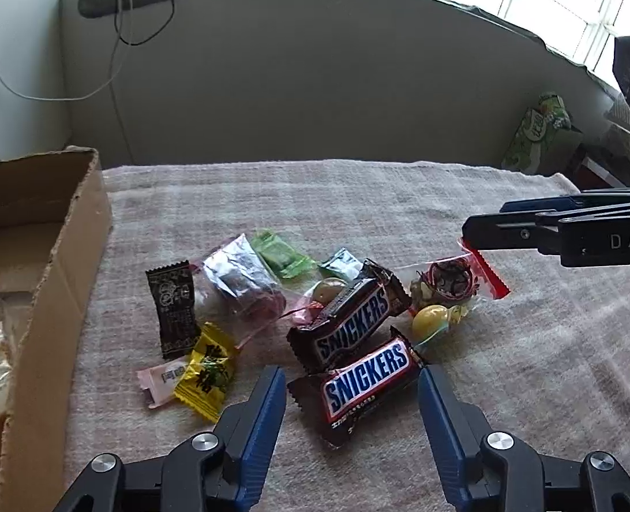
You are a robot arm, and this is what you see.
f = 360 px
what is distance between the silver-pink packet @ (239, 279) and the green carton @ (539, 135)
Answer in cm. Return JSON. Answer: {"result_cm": 94.4}
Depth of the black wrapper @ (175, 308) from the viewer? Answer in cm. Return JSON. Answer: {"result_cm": 18.4}
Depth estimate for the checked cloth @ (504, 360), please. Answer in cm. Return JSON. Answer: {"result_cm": 20.9}
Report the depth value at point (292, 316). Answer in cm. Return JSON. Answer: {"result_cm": 21.4}
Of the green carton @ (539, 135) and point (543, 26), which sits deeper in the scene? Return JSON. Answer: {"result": "point (543, 26)"}
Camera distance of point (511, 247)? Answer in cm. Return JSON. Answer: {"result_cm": 15.5}
